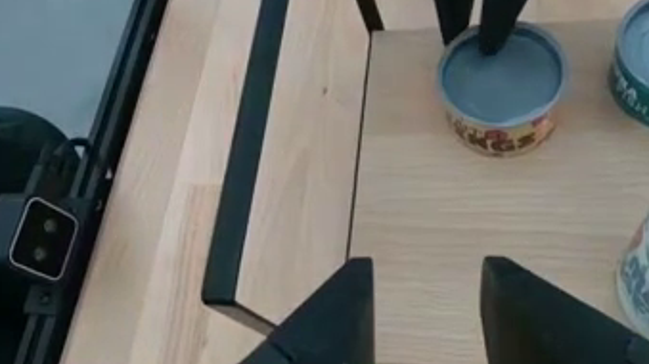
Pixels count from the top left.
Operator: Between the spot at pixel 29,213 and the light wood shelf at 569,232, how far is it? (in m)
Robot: 0.307 m.
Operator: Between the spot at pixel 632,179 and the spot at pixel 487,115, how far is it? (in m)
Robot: 0.080 m.
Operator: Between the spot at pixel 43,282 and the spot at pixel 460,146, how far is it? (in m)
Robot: 0.264 m.
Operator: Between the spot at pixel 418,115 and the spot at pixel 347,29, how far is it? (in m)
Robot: 0.130 m.
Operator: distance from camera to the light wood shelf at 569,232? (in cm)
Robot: 29.8 cm.
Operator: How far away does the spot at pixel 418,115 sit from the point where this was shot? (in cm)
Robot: 34.9 cm.
